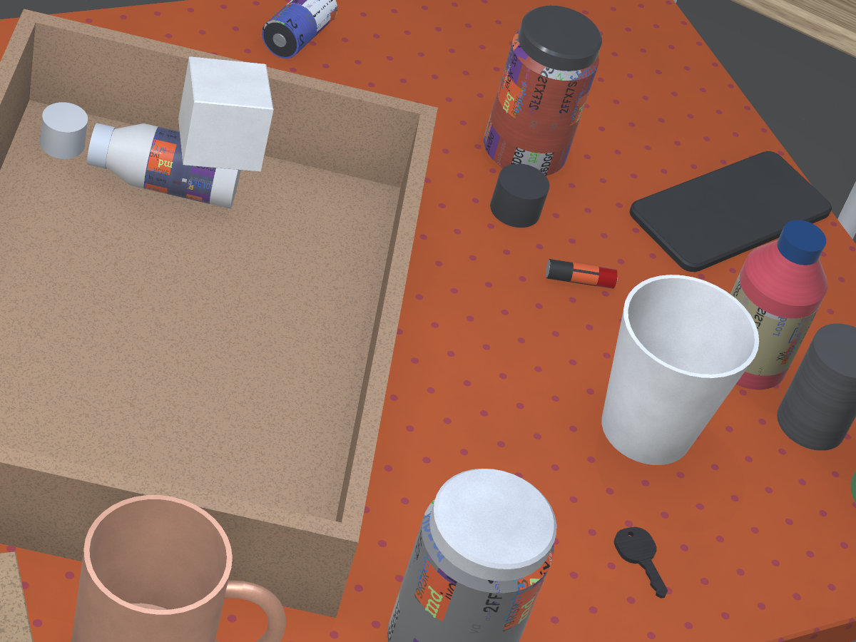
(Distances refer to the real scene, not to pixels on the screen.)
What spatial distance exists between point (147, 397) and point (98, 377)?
35 millimetres

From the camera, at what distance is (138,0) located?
2.858 meters

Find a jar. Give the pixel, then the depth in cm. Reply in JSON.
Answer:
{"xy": [543, 89], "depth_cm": 144.9}

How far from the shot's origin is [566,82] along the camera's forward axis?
1.445 metres

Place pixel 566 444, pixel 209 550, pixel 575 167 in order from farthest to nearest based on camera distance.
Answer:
pixel 575 167
pixel 566 444
pixel 209 550

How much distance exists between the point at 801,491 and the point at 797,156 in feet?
5.353

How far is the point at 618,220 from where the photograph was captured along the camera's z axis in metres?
1.505

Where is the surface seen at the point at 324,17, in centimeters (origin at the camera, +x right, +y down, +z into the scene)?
(-8.1, -23.6, 156.3)

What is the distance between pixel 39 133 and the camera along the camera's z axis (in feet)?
4.713

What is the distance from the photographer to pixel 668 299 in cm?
132.8

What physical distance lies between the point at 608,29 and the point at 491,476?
636mm

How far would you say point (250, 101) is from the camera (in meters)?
1.353

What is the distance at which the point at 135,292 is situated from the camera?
53.12 inches

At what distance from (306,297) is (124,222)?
0.452 feet

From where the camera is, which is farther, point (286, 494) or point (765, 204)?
point (765, 204)

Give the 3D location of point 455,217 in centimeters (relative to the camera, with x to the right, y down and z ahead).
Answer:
(2.0, -7.6, 147.0)

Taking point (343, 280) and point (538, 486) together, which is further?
point (343, 280)

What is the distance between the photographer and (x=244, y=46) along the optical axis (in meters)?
1.555
